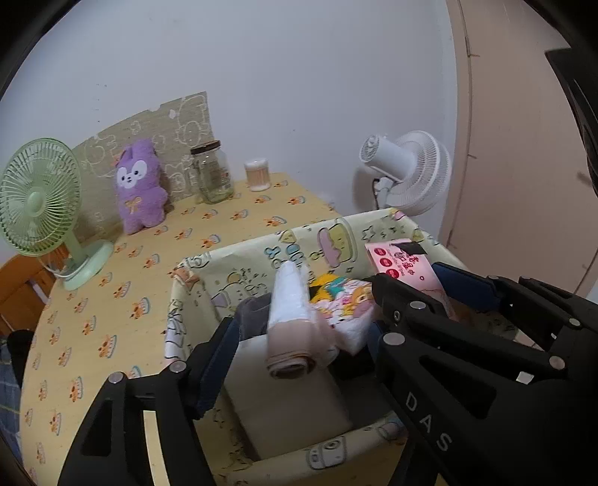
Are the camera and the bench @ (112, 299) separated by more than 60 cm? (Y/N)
N

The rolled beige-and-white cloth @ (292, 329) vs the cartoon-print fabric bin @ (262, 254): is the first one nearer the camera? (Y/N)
Y

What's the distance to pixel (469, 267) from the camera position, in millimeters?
1025 mm

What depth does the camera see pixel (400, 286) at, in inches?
4.2 in

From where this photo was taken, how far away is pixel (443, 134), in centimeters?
80.5 cm

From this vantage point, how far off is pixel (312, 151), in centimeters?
66.1 cm

